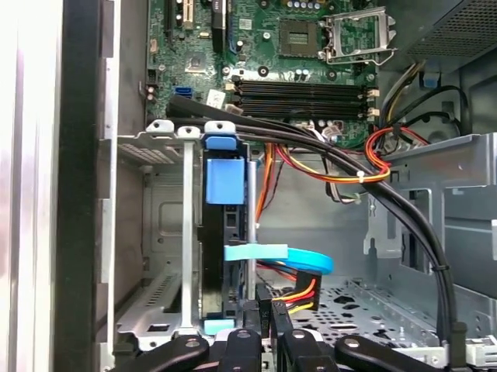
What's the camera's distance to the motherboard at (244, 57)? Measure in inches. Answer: 12.7 in
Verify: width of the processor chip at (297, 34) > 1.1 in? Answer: Yes
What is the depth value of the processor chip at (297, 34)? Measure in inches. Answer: 13.0 in
